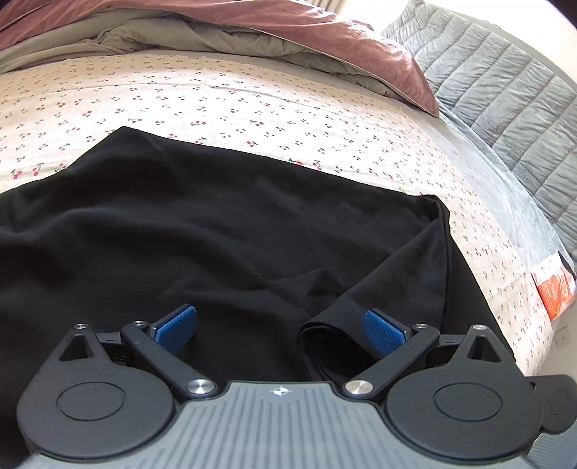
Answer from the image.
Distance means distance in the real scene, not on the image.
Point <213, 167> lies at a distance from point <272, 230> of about 8cm.
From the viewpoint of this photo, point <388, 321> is 11cm away.
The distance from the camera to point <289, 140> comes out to 32cm.
